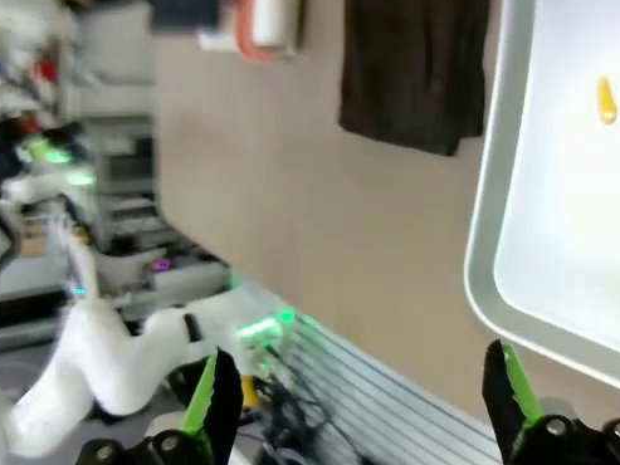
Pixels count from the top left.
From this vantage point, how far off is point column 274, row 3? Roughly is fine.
It's about 48 cm away.
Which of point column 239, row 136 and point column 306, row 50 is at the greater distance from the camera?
I'd go with point column 239, row 136.
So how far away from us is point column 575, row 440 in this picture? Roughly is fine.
Somewhere near 8 cm.
